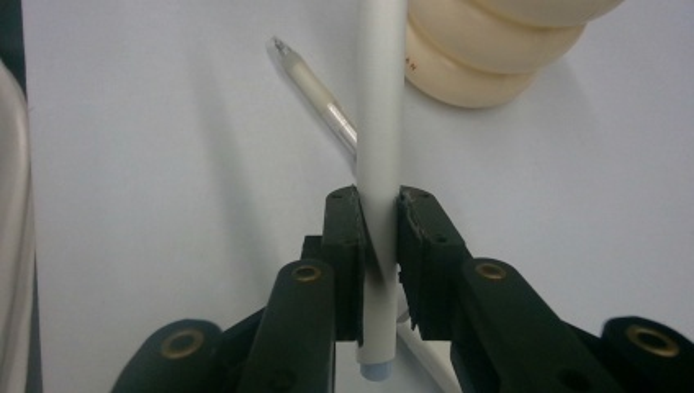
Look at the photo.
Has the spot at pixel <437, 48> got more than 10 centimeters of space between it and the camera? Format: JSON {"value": true}
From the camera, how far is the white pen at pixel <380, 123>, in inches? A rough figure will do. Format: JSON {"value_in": 3}
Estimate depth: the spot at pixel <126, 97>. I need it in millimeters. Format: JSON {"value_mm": 180}
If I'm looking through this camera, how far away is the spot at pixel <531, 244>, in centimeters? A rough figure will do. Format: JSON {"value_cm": 20}
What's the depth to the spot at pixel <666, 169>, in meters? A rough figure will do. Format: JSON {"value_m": 0.23}
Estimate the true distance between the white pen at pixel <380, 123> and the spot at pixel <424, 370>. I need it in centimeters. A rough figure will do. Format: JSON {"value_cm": 13}
